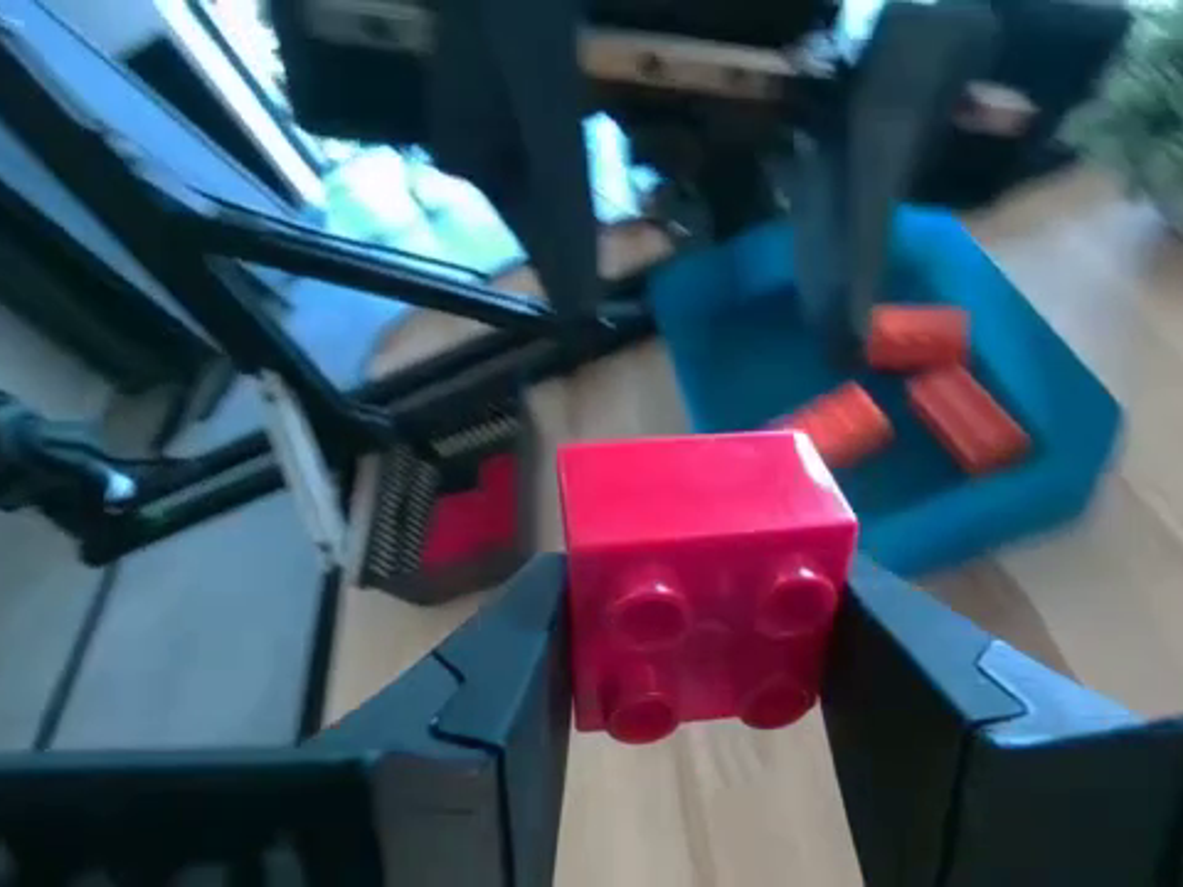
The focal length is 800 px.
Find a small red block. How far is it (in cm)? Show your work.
Position in the image: (918, 341)
Edge pixels: (916, 306), (916, 368)
Span in the image = 368 - 306 = 62 px
Actual span ≈ 3.7 cm
Distance = focal length × actual span / span in the image = 800 × 3.7 / 62 = 47.7 cm
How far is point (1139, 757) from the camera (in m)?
0.044
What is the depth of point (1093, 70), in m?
0.161
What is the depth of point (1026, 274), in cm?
50.9
